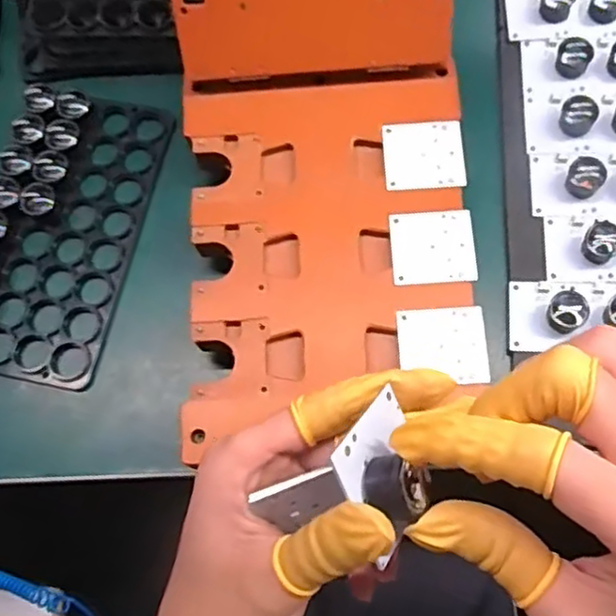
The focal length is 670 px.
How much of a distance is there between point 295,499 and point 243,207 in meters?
0.217

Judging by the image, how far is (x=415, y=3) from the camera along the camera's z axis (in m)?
0.396

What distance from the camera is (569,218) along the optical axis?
1.376 feet

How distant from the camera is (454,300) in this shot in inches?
14.91

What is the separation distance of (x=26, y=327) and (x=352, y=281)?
0.665ft

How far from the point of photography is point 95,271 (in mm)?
436

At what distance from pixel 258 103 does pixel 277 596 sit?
311 mm

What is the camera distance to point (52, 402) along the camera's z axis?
0.408 meters

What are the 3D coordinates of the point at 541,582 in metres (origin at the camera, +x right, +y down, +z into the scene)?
(0.073, 0.086, 0.197)

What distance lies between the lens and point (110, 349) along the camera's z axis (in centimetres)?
42.0

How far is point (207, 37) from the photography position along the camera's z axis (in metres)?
0.413

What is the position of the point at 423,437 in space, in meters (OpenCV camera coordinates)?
(0.036, 0.040, 0.199)

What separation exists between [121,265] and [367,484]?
0.910 ft

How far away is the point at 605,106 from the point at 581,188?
0.063 m

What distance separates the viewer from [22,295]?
0.430 metres

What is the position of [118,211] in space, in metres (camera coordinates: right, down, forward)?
(-0.122, -0.059, 0.451)

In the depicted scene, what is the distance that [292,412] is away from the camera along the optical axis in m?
0.241
